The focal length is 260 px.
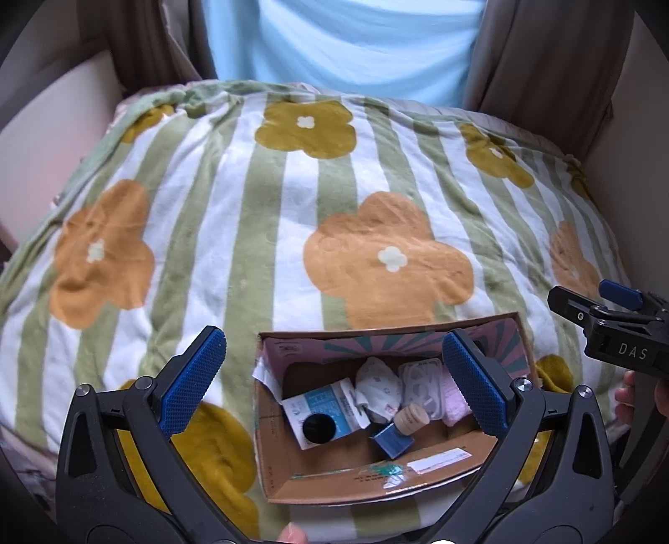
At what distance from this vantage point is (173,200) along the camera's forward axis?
0.42 metres

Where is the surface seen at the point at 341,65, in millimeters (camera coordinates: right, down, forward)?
(23, -798, 828)

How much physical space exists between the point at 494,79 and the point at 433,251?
0.86 m

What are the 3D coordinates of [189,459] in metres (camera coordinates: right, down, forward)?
(-0.201, 0.270, 0.231)

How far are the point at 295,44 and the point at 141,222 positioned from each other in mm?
899

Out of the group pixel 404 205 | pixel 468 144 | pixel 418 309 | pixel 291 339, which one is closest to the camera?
pixel 291 339

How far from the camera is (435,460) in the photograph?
23.1 centimetres

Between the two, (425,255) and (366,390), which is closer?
(366,390)

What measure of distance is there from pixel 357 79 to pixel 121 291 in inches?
42.09

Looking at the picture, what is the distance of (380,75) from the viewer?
0.84 metres

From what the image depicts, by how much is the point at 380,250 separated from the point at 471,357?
1.169ft

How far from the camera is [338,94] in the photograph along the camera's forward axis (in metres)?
0.70

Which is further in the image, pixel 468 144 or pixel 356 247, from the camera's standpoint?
pixel 468 144

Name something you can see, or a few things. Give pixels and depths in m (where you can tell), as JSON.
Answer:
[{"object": "small tan jar", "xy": [412, 419], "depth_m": 0.272}, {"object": "black disc", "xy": [319, 428], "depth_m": 0.258}, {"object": "patterned pouch", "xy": [379, 387], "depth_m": 0.293}, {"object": "blue box", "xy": [391, 440], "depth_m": 0.269}, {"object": "open cardboard box", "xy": [293, 488]}, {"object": "clear plastic pack", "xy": [420, 381]}]

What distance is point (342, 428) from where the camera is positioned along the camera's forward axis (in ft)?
0.88

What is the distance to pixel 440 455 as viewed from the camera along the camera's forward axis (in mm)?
243

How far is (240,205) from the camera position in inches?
17.63

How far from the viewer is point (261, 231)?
0.43m
